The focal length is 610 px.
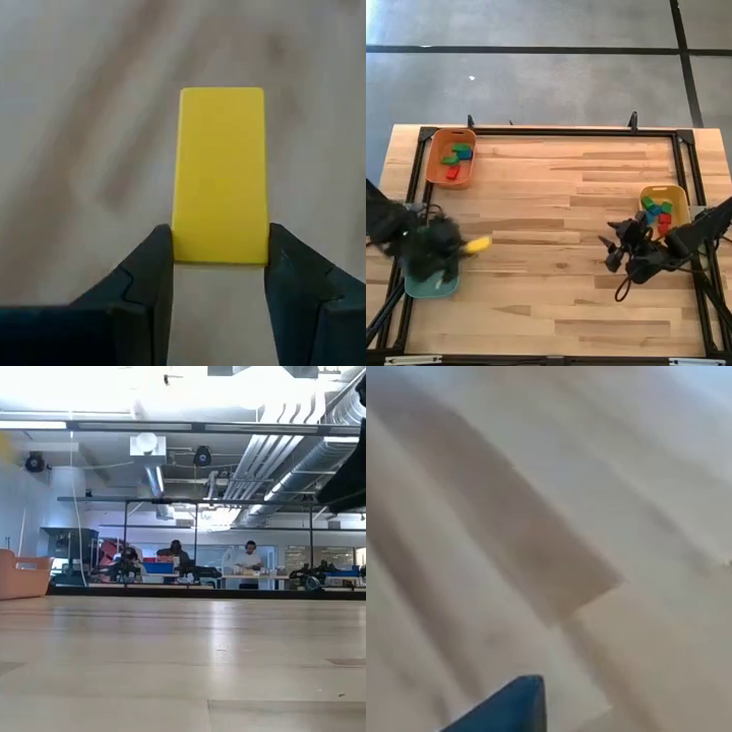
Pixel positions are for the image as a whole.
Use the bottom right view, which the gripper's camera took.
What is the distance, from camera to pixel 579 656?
251 mm

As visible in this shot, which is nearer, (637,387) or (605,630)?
(605,630)

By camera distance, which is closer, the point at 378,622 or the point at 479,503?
the point at 378,622

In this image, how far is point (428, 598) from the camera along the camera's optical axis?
0.28m

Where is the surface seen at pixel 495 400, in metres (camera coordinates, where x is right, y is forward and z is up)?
(-0.031, 0.387, 0.090)

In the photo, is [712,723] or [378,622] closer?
[712,723]

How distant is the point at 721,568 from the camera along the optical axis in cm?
27.9

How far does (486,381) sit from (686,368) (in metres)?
0.13

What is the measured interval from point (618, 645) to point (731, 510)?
0.333 feet

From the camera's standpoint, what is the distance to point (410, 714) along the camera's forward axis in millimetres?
239

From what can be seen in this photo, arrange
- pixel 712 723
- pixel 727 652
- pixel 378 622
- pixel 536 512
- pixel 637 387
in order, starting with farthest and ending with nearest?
pixel 637 387 → pixel 536 512 → pixel 378 622 → pixel 727 652 → pixel 712 723

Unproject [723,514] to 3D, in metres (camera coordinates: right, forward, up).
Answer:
(0.089, 0.304, 0.017)

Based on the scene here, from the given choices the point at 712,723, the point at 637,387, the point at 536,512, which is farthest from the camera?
the point at 637,387

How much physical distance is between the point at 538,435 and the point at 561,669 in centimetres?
16.0

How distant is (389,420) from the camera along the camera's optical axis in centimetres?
37.9

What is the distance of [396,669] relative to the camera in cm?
25.4

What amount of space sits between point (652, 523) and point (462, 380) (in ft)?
0.58

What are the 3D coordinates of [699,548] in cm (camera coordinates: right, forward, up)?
(7.3, 28.9, 0.0)

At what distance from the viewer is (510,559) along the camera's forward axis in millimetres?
293

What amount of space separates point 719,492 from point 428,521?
15.0 centimetres

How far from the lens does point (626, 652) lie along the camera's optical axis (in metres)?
0.25

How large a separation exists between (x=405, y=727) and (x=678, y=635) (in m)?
0.12

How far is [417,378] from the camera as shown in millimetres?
412
